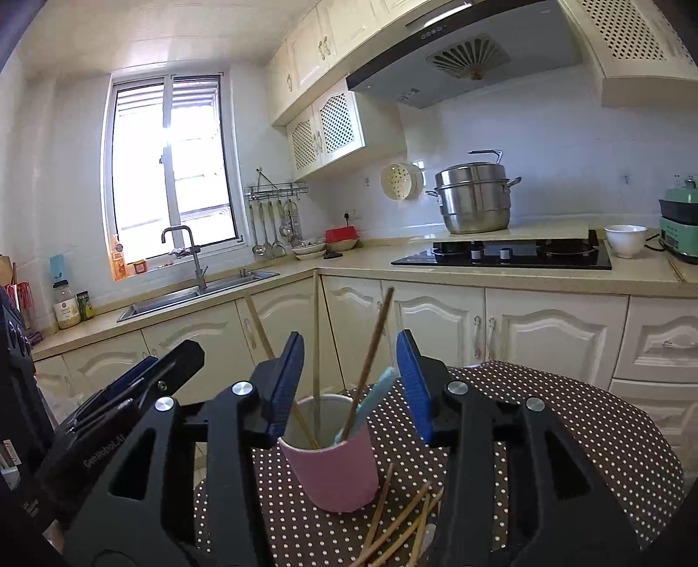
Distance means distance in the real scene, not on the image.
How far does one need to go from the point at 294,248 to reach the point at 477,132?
1.245 m

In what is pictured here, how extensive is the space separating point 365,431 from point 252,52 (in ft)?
6.934

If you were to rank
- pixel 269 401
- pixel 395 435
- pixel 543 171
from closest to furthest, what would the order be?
pixel 269 401 < pixel 395 435 < pixel 543 171

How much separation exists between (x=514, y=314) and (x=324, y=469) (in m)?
0.600

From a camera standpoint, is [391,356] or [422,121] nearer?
[391,356]

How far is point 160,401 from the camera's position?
0.062 m

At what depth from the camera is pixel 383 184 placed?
58.29 inches

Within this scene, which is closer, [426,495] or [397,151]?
[426,495]

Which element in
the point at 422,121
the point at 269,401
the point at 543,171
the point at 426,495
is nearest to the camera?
the point at 269,401

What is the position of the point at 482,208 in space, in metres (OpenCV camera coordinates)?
(0.437, -0.201, 0.798)

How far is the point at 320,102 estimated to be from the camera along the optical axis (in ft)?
4.317

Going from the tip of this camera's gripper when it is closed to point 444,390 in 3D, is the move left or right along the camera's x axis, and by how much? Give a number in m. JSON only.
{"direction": "right", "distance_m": 0.028}

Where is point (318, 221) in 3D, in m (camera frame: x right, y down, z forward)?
(-0.225, -0.338, 1.859)

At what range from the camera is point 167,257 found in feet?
4.288

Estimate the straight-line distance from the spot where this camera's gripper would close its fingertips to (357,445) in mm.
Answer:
112

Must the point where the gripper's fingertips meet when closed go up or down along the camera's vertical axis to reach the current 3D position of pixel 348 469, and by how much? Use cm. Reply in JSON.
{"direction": "down", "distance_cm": 12.5}

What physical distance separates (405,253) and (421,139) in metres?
0.622

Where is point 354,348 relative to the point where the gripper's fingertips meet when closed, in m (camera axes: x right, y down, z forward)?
(0.019, 0.321, 1.060)

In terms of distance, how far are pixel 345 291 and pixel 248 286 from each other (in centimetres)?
40.6

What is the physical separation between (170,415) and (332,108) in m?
1.511

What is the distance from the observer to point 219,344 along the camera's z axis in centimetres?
96.4

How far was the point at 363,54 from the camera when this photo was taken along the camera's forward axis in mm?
927

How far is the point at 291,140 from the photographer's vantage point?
1.660 m

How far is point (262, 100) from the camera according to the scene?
1.539m

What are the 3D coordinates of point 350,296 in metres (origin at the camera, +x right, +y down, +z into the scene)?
(0.001, 0.112, 1.111)

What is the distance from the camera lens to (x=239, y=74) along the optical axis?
1409mm

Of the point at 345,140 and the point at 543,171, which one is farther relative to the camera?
the point at 345,140
